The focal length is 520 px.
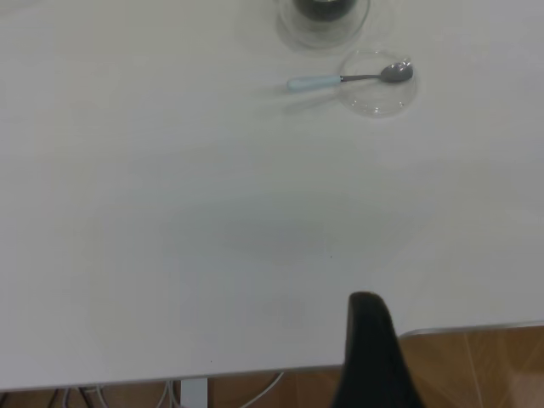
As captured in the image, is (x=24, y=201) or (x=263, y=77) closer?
(x=24, y=201)

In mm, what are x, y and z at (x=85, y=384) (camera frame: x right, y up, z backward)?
(-165, -151, -452)

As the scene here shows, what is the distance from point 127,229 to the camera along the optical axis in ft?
1.675

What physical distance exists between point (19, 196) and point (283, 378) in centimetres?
99.7

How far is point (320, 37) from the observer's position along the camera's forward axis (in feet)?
1.979

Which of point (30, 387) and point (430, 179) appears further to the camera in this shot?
point (430, 179)

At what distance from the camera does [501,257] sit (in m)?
0.488

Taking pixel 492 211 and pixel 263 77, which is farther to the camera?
pixel 263 77

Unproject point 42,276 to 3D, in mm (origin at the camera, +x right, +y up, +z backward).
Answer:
(-221, -63, -493)

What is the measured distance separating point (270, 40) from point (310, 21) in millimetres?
50

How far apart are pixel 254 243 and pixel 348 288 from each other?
0.098 meters

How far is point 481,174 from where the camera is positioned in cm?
52.4

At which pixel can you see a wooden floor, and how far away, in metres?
(484, 365), 1.411 metres

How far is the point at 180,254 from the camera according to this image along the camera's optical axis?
499mm

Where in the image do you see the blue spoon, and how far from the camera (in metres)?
(320, 82), 0.574 metres

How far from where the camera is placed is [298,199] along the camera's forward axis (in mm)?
519

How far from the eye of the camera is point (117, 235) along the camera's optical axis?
0.509m

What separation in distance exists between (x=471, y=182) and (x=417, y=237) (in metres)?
0.083

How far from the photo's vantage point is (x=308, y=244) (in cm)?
49.9
